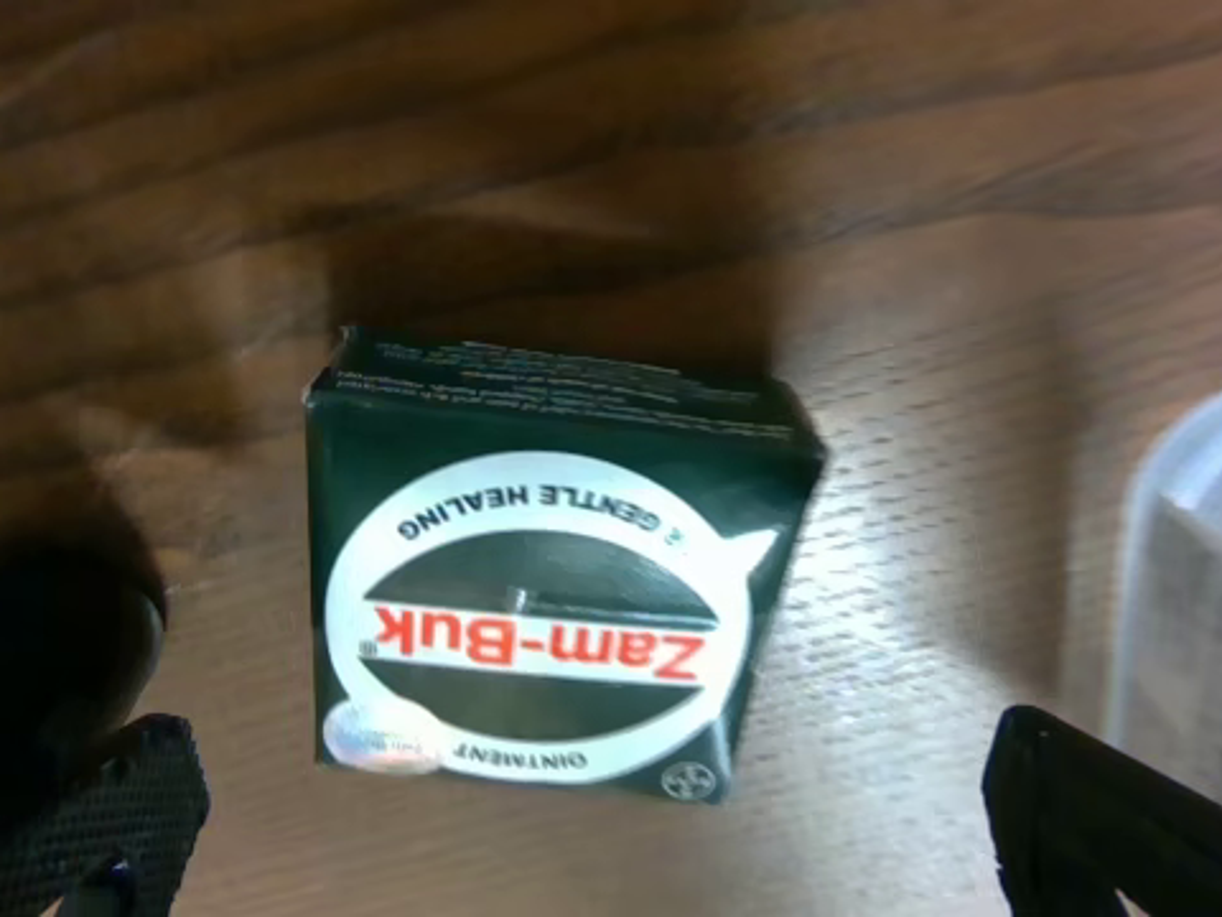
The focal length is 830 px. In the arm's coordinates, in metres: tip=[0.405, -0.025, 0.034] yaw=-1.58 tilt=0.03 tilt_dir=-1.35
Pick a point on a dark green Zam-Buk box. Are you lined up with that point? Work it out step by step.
Dark green Zam-Buk box: at (558, 497)
Going straight down, the gripper lands at: (565, 660)
Gap right in the image ~ -0.001 m
Gap up in the image ~ 0.025 m
Image right, in the arm's axes = (cos(yaw), sin(yaw)) = (cos(-1.58), sin(-1.58)) = (-0.009, -1.000)
Image up, in the arm's axes = (-sin(yaw), cos(yaw)) = (1.000, -0.009)
Move = gap right * image right + gap up * image up = -0.001 * (-0.009, -1.000) + 0.025 * (1.000, -0.009) = (0.025, 0.001) m
Goal = tip + move = (0.405, -0.025) + (0.025, 0.001) = (0.430, -0.024) m
Length of the move = sqrt(0.025**2 + 0.001**2) = 0.025 m
Lined up (within 0.02 m)? 0.025 >= 0.02, so no
